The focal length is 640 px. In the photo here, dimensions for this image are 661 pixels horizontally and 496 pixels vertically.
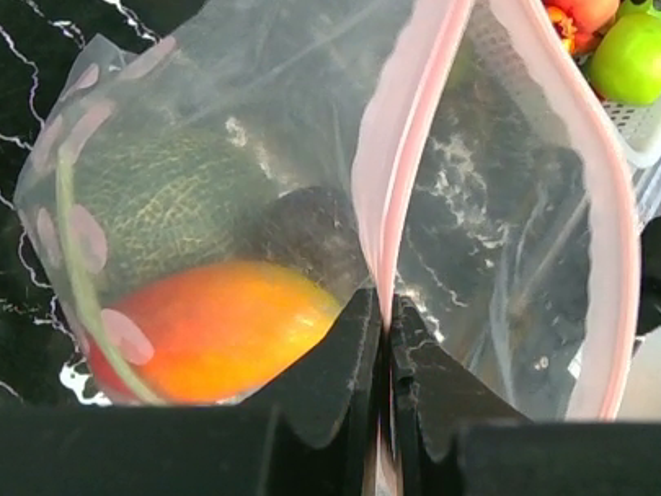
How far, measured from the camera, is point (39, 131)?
39.4cm

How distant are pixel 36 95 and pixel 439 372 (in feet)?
1.225

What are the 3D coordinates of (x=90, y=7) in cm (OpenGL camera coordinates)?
(-15.2, 15.3, -41.3)

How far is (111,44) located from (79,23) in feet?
0.073

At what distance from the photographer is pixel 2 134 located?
1.264 feet

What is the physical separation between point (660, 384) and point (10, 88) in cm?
64.2

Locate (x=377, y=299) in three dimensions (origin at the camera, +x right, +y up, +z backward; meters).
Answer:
(0.010, -0.011, -0.132)

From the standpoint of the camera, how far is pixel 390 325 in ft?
0.391

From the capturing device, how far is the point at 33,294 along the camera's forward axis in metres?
0.387

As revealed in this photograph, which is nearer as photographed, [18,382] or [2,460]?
[2,460]

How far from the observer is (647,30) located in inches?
20.18

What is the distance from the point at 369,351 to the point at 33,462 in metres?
0.073

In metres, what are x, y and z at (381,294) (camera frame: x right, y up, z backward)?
(0.010, -0.009, -0.125)

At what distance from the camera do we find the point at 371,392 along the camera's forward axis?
86 mm

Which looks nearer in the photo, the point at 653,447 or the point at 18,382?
the point at 653,447

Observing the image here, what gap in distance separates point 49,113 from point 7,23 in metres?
0.057

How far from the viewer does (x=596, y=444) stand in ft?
0.107

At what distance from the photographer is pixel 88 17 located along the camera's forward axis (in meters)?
0.412

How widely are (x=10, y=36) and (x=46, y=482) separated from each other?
42.1 centimetres

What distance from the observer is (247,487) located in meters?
0.033
